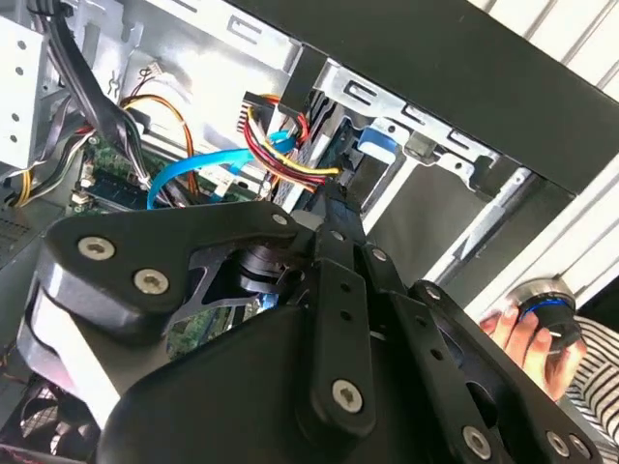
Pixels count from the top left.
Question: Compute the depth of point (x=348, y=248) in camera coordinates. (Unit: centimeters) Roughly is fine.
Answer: approximately 13 centimeters

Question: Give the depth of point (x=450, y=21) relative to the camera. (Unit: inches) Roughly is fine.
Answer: approximately 5 inches

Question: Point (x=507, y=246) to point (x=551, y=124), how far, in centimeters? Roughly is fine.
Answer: approximately 6 centimeters

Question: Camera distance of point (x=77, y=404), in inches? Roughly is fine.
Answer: approximately 14 inches

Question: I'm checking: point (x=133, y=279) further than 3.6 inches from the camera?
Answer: no

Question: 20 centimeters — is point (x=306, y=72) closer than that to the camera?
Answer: yes

